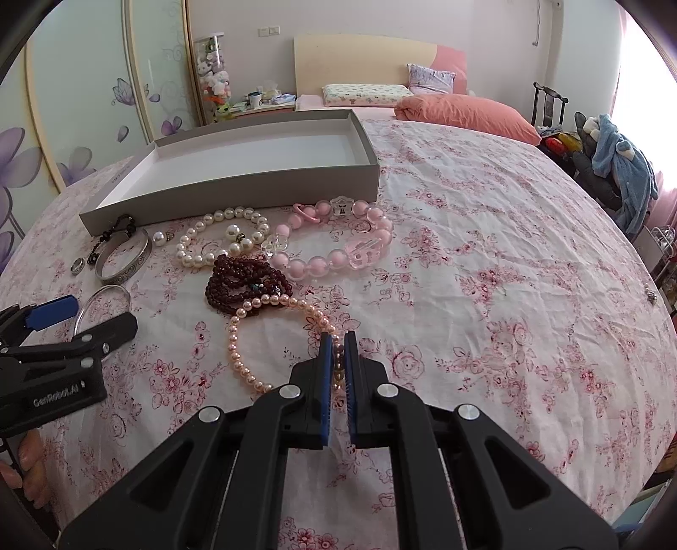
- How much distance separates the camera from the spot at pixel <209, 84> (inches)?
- 57.7 in, roughly.
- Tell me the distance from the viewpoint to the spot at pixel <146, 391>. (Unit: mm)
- I'd estimate 106 mm.
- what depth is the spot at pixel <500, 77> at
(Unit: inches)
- That's 64.0 in.
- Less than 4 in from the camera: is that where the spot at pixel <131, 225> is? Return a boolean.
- false
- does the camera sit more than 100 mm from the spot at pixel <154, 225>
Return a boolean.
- true
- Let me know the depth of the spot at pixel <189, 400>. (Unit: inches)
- Looks like 4.2 in.
